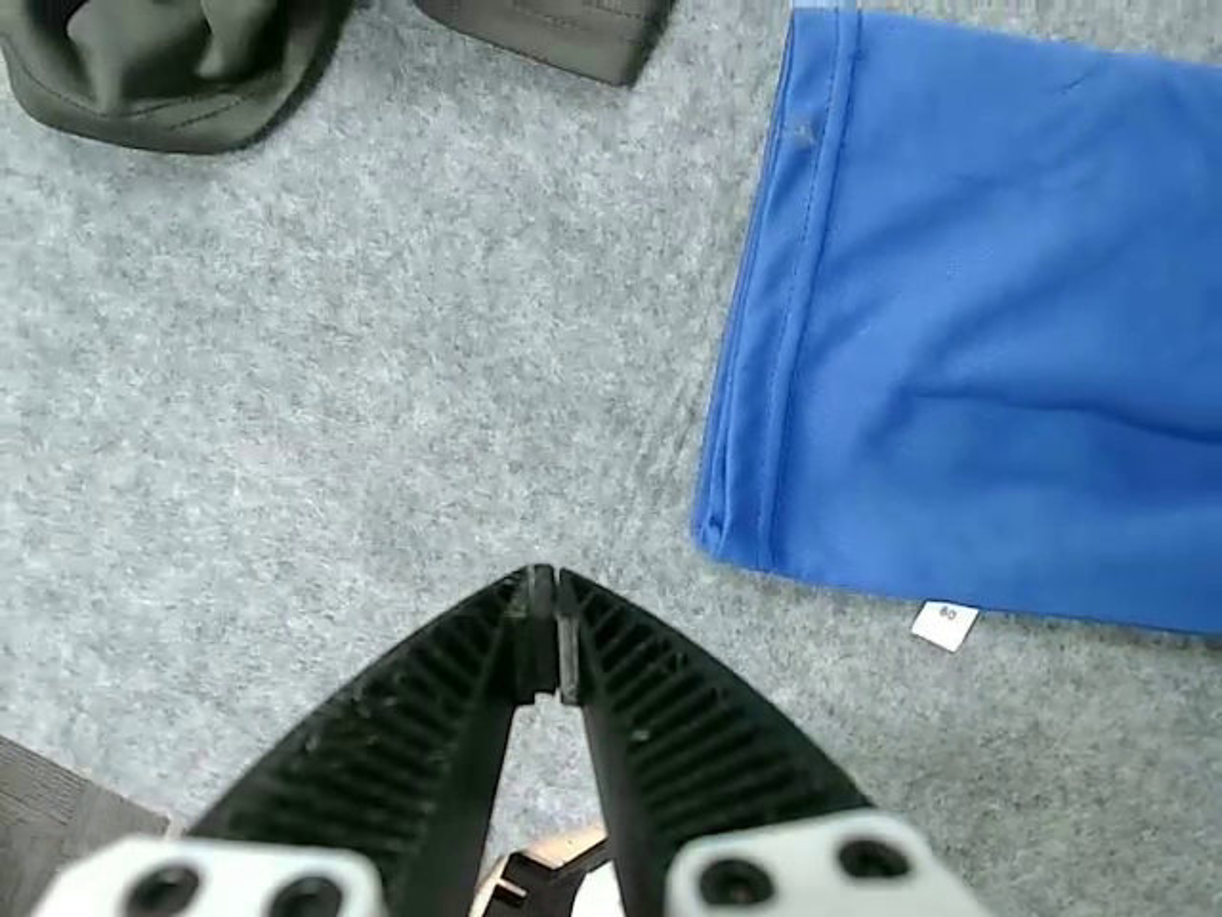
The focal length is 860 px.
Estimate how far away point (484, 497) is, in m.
0.269
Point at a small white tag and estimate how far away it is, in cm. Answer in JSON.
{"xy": [942, 621], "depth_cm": 25.3}
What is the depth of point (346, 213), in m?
0.266
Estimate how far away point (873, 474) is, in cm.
24.5
